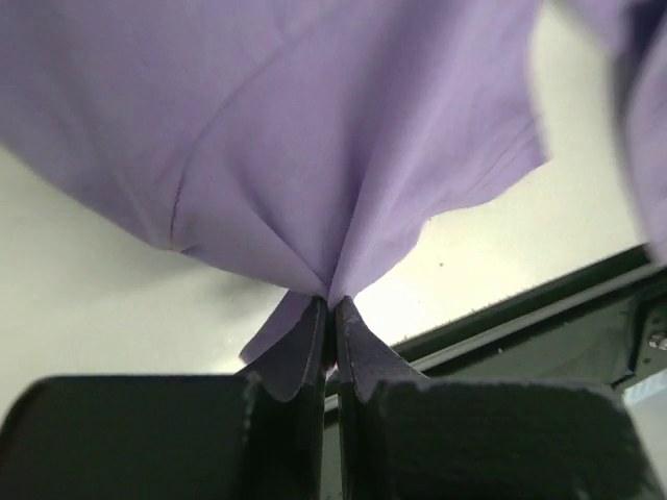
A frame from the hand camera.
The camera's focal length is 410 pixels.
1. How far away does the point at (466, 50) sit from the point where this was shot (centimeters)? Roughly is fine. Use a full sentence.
Looking through the camera, the point at (466, 50) is about 18 centimeters away.
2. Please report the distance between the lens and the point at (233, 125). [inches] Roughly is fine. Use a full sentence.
From where the picture was taken, the point at (233, 125) is about 6 inches away.
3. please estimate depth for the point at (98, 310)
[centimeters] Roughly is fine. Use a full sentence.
In camera coordinates, the point at (98, 310) has a depth of 17 centimeters.
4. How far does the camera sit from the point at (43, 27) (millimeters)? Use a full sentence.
The camera is separated from the point at (43, 27) by 127 millimeters.
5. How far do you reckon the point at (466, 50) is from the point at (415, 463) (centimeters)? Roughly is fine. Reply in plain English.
Straight-line distance, the point at (466, 50) to the point at (415, 463): 19 centimeters.
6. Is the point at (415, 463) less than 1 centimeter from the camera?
No
